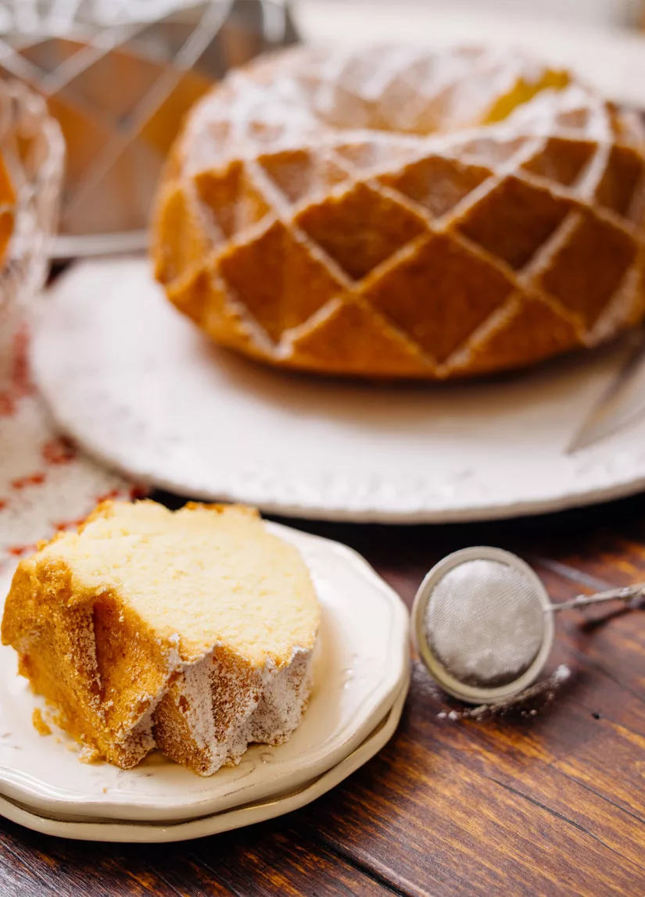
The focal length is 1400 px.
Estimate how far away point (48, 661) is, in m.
0.418
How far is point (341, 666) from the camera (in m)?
0.434
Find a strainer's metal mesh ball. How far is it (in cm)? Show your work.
Location: (482, 624)
Edges: (474, 549), (492, 702)
Apparent span = √((492 − 474)² + (702 − 549)²) = 154 px
Actual span ≈ 5.0 cm
Depth = focal length × actual span / apparent span = 1400 × 5.0 / 154 = 45.5 cm
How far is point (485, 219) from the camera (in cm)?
58.2
